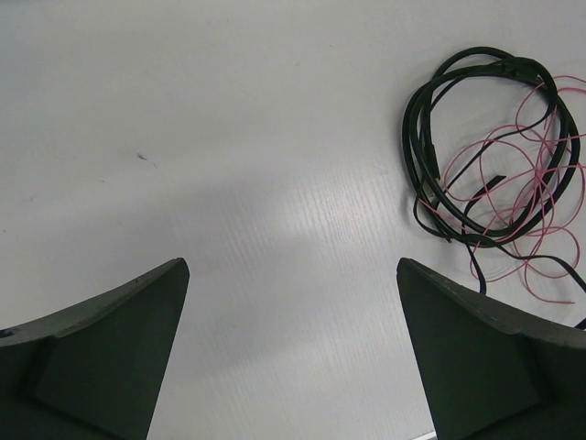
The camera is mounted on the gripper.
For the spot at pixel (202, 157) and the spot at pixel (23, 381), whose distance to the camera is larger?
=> the spot at pixel (202, 157)
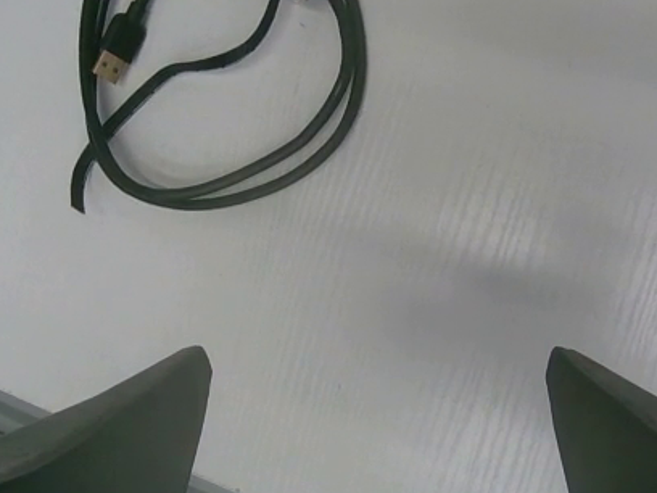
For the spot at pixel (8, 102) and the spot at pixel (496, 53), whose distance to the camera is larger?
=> the spot at pixel (8, 102)
